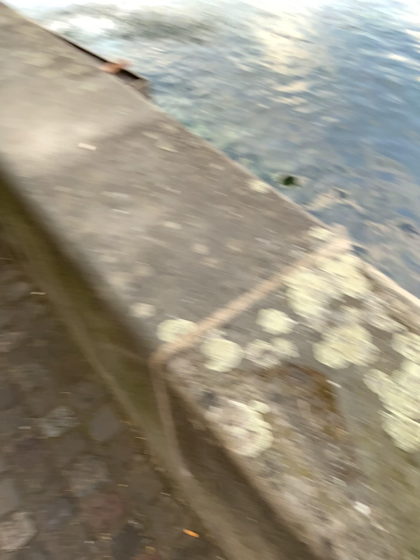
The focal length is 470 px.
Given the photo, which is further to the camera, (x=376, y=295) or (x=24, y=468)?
(x=24, y=468)

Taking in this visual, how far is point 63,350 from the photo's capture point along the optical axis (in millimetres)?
1569

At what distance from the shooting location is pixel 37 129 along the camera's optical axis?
3.96 feet

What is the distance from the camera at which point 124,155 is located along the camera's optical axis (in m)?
1.11

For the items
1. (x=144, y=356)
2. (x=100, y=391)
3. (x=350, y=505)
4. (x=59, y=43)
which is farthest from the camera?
(x=59, y=43)

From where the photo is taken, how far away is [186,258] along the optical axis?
0.87 m

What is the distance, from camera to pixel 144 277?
840mm

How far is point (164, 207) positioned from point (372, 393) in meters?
0.54

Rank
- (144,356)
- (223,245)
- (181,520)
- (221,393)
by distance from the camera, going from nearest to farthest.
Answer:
(221,393), (144,356), (223,245), (181,520)

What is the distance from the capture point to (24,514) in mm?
1229

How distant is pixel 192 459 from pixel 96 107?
93 centimetres

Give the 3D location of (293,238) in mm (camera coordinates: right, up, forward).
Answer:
(157, 76, 892)

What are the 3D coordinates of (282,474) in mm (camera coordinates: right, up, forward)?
(92, -252, 602)

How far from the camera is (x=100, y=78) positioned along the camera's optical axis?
1375 mm

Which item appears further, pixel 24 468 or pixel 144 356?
pixel 24 468

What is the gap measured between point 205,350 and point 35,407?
926mm

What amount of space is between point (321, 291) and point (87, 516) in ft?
2.90

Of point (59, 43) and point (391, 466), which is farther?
point (59, 43)

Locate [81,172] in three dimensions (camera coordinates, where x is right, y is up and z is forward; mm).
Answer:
(-296, 241, 1068)

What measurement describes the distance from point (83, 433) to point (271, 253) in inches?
33.8

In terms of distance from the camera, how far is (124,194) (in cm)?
101

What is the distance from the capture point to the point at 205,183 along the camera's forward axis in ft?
3.35

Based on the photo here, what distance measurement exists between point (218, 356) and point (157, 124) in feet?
2.35
